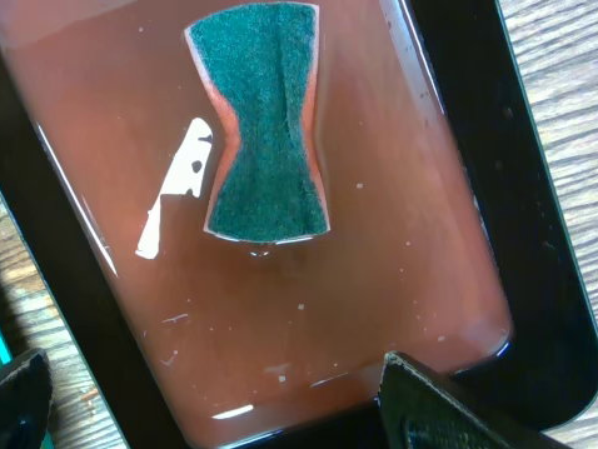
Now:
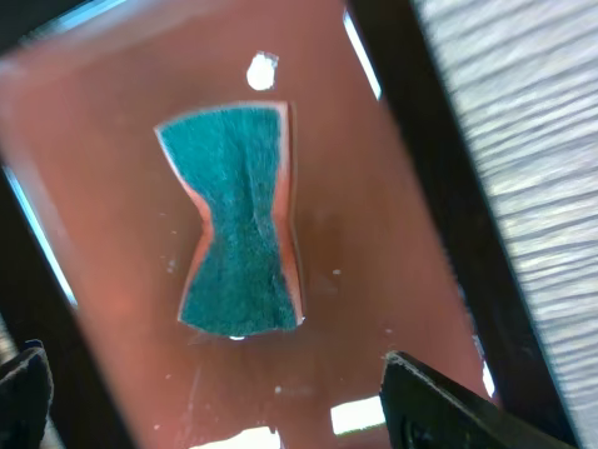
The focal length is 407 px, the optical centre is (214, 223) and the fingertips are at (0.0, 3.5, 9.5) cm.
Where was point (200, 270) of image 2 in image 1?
[230, 175]
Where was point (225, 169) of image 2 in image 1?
[261, 65]
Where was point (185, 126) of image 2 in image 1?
[219, 22]
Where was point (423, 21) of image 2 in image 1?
out of view
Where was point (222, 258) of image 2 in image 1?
[254, 159]
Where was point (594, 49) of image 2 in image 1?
out of view
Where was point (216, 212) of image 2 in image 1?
[248, 113]
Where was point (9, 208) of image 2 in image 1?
[21, 120]
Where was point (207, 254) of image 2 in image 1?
[235, 160]
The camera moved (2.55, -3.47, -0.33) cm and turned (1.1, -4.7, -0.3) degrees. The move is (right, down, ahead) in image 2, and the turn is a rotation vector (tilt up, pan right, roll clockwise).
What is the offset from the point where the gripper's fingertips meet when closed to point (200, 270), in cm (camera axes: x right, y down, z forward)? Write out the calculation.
Same point in image 1: (230, 175)
Lens distortion: small
Corrected for the turn = (230, 175) rotated by (-1.1, 4.7, 0.3) degrees = (264, 183)
Disparity in y = 183 − 270 = -87 px
Pixels from centre = 183 − 223 = -40 px
Depth = (focal length × move down − pixels from centre × move ahead) / disparity = (407 × (-3.47) − (-40) × (-0.33)) / (-87) = (-1412.29 − 13.2) / (-87) = -1425.49 / (-87) = 16.4 cm
Right of the camera = (x − centre x) × depth / focal length = (200 − 214) × 16.4 / 407 = -0.6 cm
Down from the camera = (y − centre y) × depth / focal length = (270 − 223) × 16.4 / 407 = 1.9 cm
From the fingertips = (right, down, depth) − fingertips = (-0.6, 1.9, 16.4) − (0.0, 3.5, 9.5) = (-0.6, -1.6, 6.9) cm
Is that point where the fingertips would close? no
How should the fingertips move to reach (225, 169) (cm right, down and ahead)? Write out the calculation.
Same point in image 1: (261, 65)
Lens distortion: small
Corrected for the turn = (261, 65) rotated by (-1.1, 4.7, 0.3) degrees = (296, 72)
Disparity in y = 72 − 169 = -97 px
Pixels from centre = 72 − 223 = -151 px
Depth = (focal length × move down − pixels from centre × move ahead) / disparity = (407 × (-3.47) − (-151) × (-0.33)) / (-97) = (-1412.29 − 49.83) / (-97) = -1462.12 / (-97) = 15.1 cm
Right of the camera = (x − centre x) × depth / focal length = (225 − 214) × 15.1 / 407 = 0.4 cm
Down from the camera = (y − centre y) × depth / focal length = (169 − 223) × 15.1 / 407 = -2.0 cm
From the fingertips = (right, down, depth) − fingertips = (0.4, -2.0, 15.1) − (0.0, 3.5, 9.5) = (0.4, -5.5, 5.6) cm
Is that point where the fingertips would close? no
